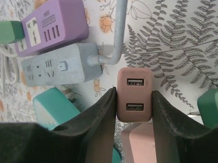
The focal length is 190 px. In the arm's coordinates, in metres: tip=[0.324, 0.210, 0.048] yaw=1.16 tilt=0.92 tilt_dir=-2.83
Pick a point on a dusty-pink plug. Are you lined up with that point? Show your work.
Dusty-pink plug: at (135, 92)
Going straight down, the gripper lands at: (134, 94)
Offset right in the picture ≈ 0.009 m
Offset up in the picture ≈ 0.005 m
Picture right, in the arm's axes = (cos(yaw), sin(yaw)) = (cos(1.16), sin(1.16)) = (0.399, 0.917)
Picture up, in the arm's axes = (-sin(yaw), cos(yaw)) = (-0.917, 0.399)
Move = offset right · picture right + offset up · picture up = 0.009 · (0.399, 0.917) + 0.005 · (-0.917, 0.399) = (-0.001, 0.010) m
Target = tip + move = (0.324, 0.210) + (-0.001, 0.010) = (0.323, 0.220) m
Length of the move = √((-0.001)² + 0.010²) = 0.010 m
Lined up (within 0.02 m)? 0.010 < 0.02, so yes
